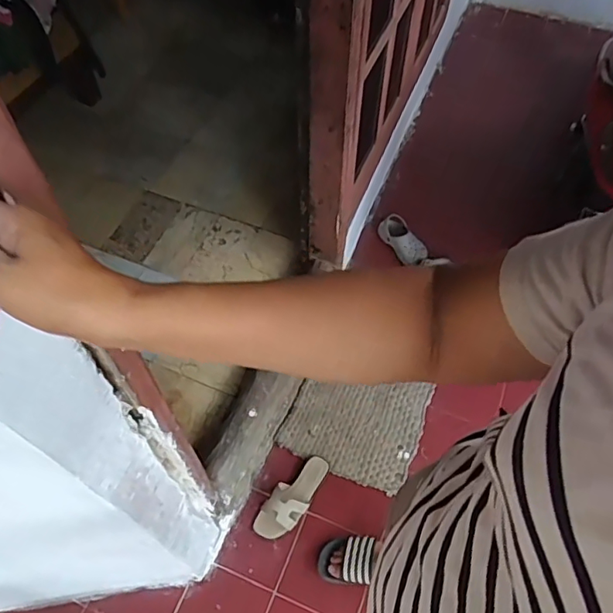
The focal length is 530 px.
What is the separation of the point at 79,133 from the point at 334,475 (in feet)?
5.728

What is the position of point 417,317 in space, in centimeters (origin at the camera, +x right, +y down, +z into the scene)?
(8.1, 0.8, 38.9)

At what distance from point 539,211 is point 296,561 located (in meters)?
1.381

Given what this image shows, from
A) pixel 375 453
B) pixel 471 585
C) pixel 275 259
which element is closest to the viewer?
pixel 471 585

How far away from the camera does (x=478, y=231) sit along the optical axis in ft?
6.371

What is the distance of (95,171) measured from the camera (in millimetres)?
2280

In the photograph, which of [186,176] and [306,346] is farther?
[186,176]

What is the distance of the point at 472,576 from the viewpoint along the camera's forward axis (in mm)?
327

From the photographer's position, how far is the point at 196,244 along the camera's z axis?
1.895 metres

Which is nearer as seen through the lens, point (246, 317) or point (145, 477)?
point (246, 317)

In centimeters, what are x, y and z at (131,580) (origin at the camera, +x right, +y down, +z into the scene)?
(-39.5, 62.1, 120.4)

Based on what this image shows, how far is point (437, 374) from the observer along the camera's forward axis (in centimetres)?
42.2

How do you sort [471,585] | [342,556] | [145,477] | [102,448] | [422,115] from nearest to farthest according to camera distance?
[471,585] → [102,448] → [145,477] → [342,556] → [422,115]

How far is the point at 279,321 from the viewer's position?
1.205ft

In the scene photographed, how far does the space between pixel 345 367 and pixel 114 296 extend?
17.0 centimetres

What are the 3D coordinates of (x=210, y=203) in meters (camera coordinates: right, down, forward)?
(-0.389, -0.417, 2.147)

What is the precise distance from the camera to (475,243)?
6.442 ft

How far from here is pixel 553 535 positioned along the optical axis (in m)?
0.245

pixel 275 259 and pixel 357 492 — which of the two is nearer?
pixel 357 492

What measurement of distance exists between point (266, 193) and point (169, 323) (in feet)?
6.135

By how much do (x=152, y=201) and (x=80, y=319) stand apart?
1.797 meters

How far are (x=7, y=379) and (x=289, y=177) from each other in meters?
1.787

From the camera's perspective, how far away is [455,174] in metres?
1.875
